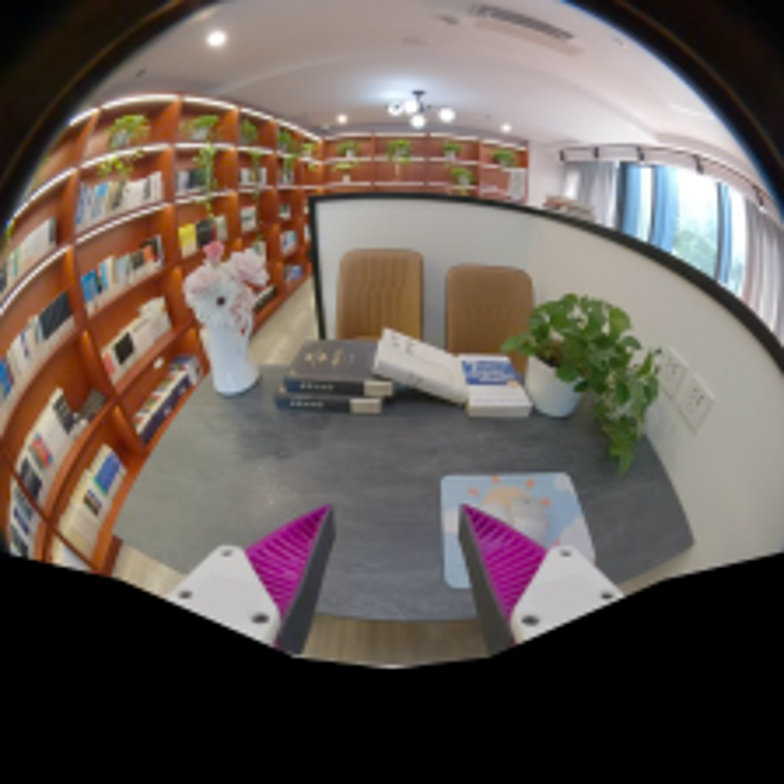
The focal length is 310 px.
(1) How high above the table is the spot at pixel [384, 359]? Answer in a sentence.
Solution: Relative to the table, the height of the spot at pixel [384, 359] is 10.7 cm.
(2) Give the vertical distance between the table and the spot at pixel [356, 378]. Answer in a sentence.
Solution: Relative to the table, the height of the spot at pixel [356, 378] is 6.6 cm.
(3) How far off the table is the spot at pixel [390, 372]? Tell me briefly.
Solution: The spot at pixel [390, 372] is 8.4 cm above the table.
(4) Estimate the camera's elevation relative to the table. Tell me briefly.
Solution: The camera is 43.0 cm above the table.
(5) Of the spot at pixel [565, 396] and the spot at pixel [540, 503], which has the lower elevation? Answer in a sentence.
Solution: Of the spot at pixel [565, 396] and the spot at pixel [540, 503], the spot at pixel [540, 503] is lower.
